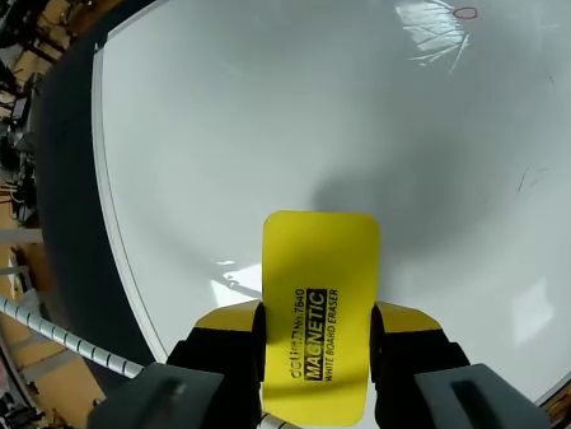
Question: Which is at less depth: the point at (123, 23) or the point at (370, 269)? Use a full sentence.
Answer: Looking at the point at (123, 23) and the point at (370, 269), what sits nearer the lens is the point at (370, 269).

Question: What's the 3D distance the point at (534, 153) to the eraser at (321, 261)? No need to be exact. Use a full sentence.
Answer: As the crow flies, the point at (534, 153) to the eraser at (321, 261) is 21 cm.

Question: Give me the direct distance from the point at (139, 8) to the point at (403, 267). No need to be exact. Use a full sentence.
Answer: The actual distance between the point at (139, 8) and the point at (403, 267) is close to 38 cm.

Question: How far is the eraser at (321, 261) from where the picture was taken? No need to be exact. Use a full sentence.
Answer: In camera coordinates, the eraser at (321, 261) has a depth of 10 cm.

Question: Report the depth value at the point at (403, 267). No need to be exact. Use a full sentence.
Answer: From the look of it, the point at (403, 267) is 17 cm from the camera.

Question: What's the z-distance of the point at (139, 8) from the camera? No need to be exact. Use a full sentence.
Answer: Looking through the camera, the point at (139, 8) is about 21 cm away.

